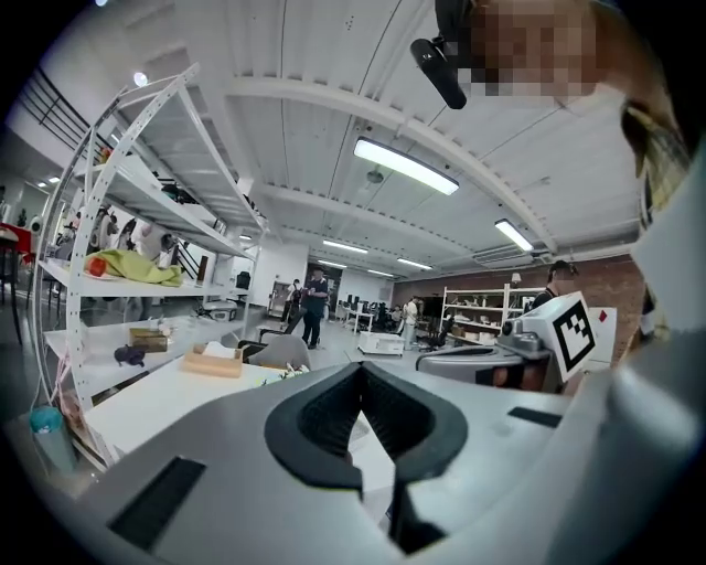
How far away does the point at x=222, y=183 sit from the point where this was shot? About 40.1 inches from the camera.
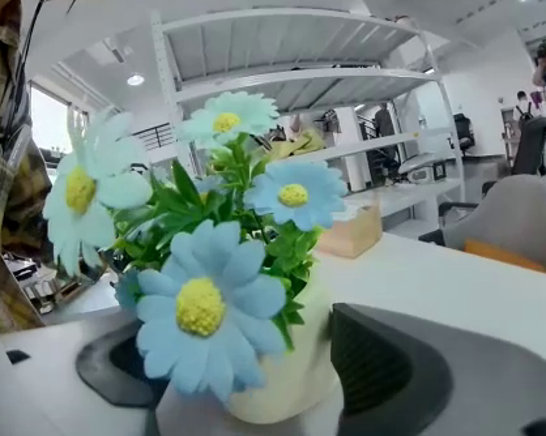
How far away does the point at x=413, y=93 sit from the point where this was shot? About 59.6 inches from the camera.
